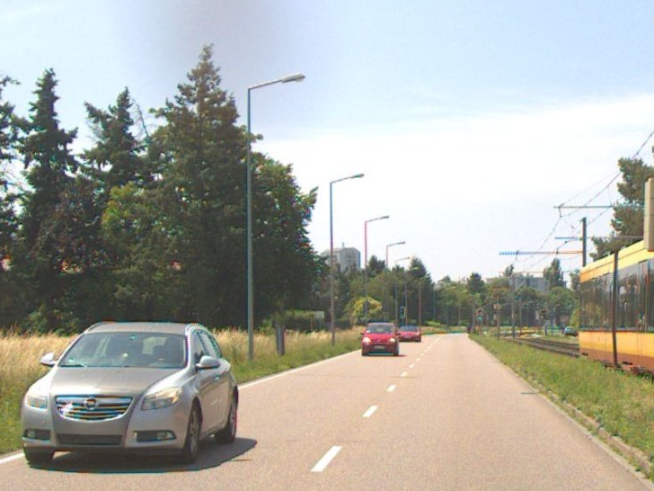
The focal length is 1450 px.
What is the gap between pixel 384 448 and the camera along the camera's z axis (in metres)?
18.2

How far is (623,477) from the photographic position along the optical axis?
48.1 feet

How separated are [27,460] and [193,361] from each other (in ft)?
8.22

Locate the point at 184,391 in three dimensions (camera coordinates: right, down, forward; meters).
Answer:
(-1.59, 1.56, 16.50)

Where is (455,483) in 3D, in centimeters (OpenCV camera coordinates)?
(127, 225, 1428)

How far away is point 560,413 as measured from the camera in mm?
25528

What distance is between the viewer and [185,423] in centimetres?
1627

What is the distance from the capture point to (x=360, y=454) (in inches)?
686

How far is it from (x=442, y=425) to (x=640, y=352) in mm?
12610

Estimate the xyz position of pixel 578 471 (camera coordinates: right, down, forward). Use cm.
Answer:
(271, 233, 1547)

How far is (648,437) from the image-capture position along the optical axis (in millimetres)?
17338

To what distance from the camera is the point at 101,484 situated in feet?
46.9

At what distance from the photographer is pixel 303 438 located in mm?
19645

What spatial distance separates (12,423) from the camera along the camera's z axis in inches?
818
